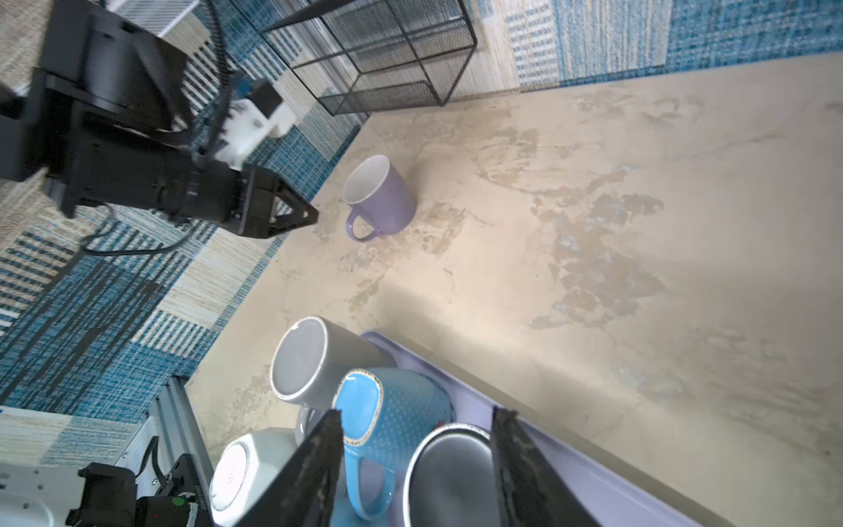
Assuming the lavender-grey mug @ (x=376, y=193) and the blue mug @ (x=393, y=403) were identical in real size, which would cover fewer pixels, the lavender-grey mug @ (x=376, y=193) or the blue mug @ (x=393, y=403)? Answer: the lavender-grey mug
Would a line sliding down from the top of the photo reach the blue mug @ (x=393, y=403) before the lavender-grey mug @ (x=376, y=193)? Answer: no
To stretch a string straight from the camera to one object, which needs the shorter string, the blue mug @ (x=393, y=403) or the lavender-grey mug @ (x=376, y=193)? Answer: the blue mug
